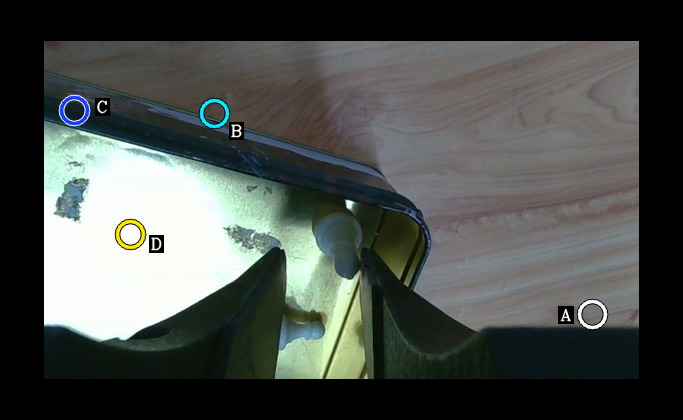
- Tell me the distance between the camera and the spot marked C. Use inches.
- about 4.2 inches
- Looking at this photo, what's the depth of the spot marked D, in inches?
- about 6.5 inches
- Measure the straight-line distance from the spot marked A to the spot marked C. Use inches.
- about 9.7 inches
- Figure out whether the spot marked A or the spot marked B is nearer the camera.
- the spot marked B
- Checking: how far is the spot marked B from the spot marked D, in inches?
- about 2.4 inches
